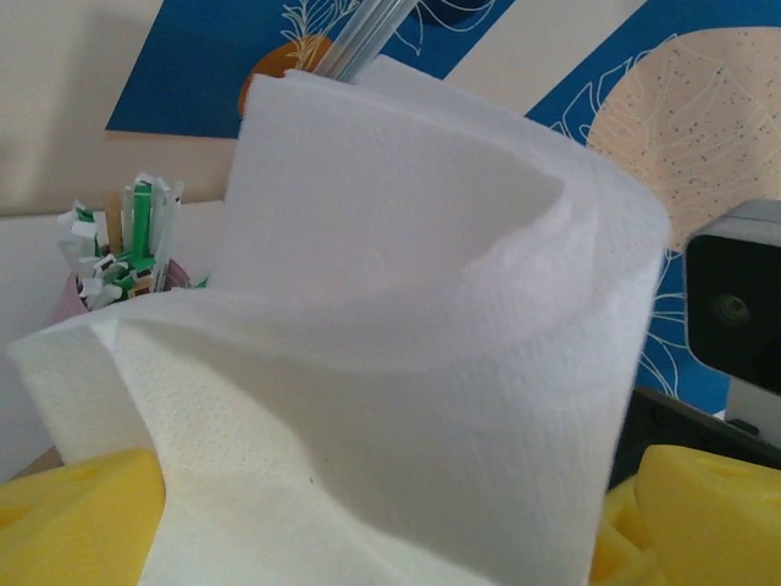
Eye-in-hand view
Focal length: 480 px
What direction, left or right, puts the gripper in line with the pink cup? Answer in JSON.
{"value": "left"}
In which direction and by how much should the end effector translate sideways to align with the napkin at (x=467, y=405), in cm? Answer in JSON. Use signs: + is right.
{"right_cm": 1.3}
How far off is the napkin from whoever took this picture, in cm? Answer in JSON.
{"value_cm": 9.0}
